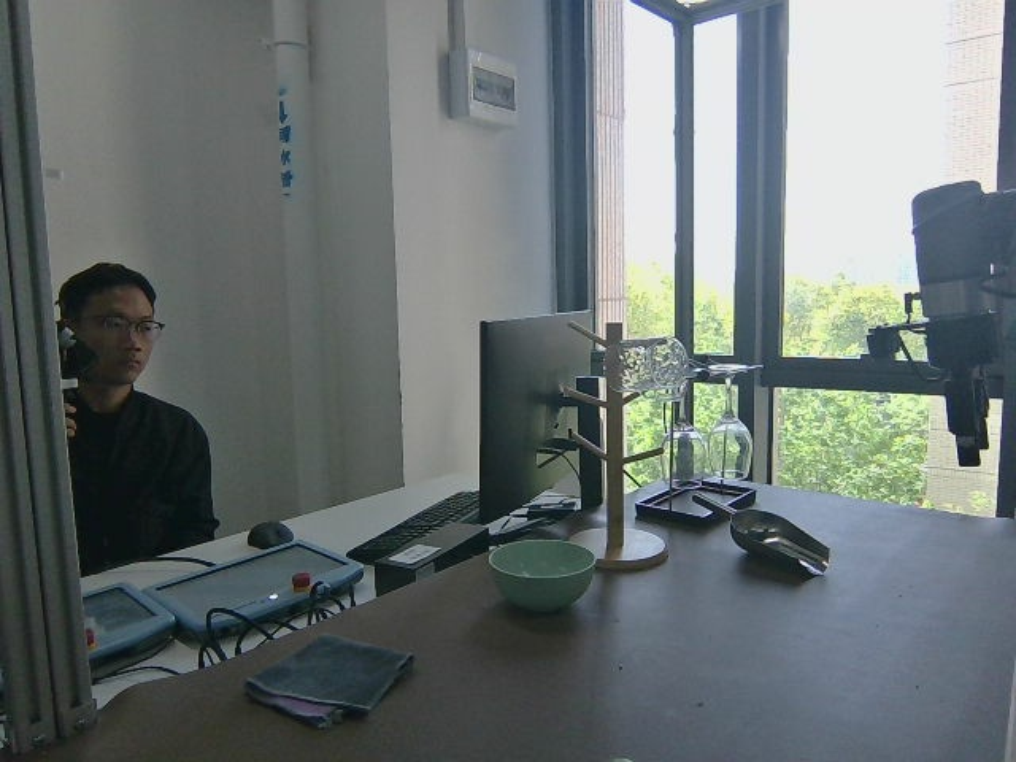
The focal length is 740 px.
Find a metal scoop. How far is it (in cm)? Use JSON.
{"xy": [764, 532], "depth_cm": 108.9}
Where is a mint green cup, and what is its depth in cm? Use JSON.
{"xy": [542, 575], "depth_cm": 96.1}
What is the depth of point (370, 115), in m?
2.567
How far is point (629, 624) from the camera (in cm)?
86.1
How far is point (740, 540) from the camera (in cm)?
106.7
